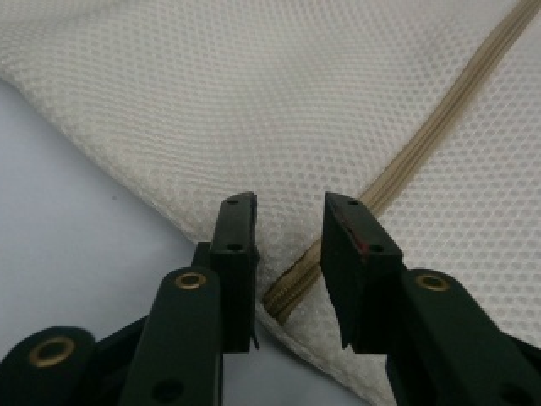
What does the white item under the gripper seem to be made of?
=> Mesh fabric
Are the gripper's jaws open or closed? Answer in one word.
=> Open
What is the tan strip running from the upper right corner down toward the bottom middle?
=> A zipper
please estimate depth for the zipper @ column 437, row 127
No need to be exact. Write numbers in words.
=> Sixteen centimetres
